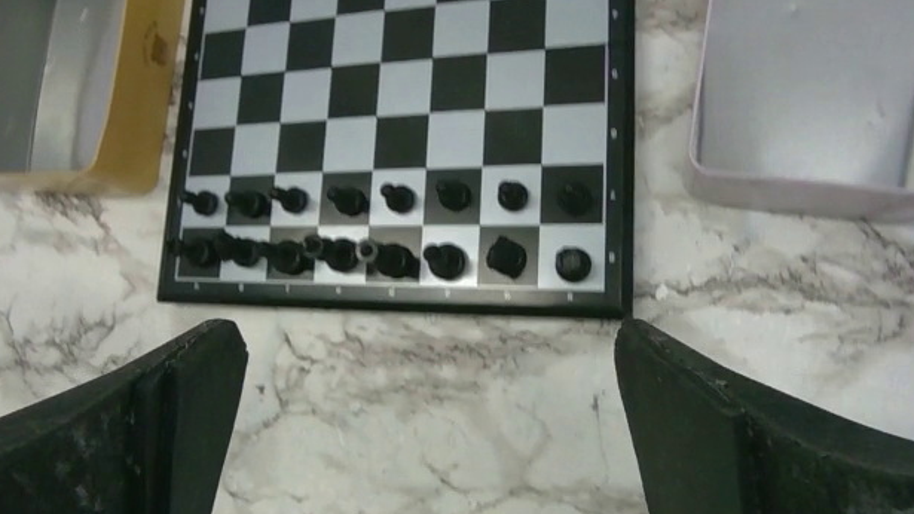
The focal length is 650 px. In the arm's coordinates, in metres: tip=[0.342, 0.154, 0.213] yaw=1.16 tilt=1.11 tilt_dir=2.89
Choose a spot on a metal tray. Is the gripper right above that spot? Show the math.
Metal tray: at (846, 127)
Going straight down, the gripper lands at: (557, 363)
Error right in the image ≈ 0.145 m
Error up in the image ≈ 0.110 m
Image right, in the arm's axes = (cos(yaw), sin(yaw)) = (cos(1.16), sin(1.16)) = (0.399, 0.917)
Image up, in the arm's axes = (-sin(yaw), cos(yaw)) = (-0.917, 0.399)
Move = error right · image right + error up · image up = 0.145 · (0.399, 0.917) + 0.110 · (-0.917, 0.399) = (-0.043, 0.177) m
Goal = tip + move = (0.342, 0.154) + (-0.043, 0.177) = (0.299, 0.331) m
Length of the move = √((-0.043)² + 0.177²) = 0.182 m
Lined up (within 0.02 m)? 0.182 ≥ 0.02, so no
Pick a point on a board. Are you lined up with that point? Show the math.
Board: at (416, 69)
Going straight down, the gripper lands at: (557, 363)
Error right in the image ≈ -0.069 m
Error up in the image ≈ 0.164 m
Image right, in the arm's axes = (cos(yaw), sin(yaw)) = (cos(1.16), sin(1.16)) = (0.399, 0.917)
Image up, in the arm's axes = (-sin(yaw), cos(yaw)) = (-0.917, 0.399)
Move = error right · image right + error up · image up = -0.069 · (0.399, 0.917) + 0.164 · (-0.917, 0.399) = (-0.178, 0.002) m
Goal = tip + move = (0.342, 0.154) + (-0.178, 0.002) = (0.164, 0.156) m
Length of the move = √((-0.178)² + 0.002²) = 0.178 m
Lined up (within 0.02 m)? 0.178 ≥ 0.02, so no
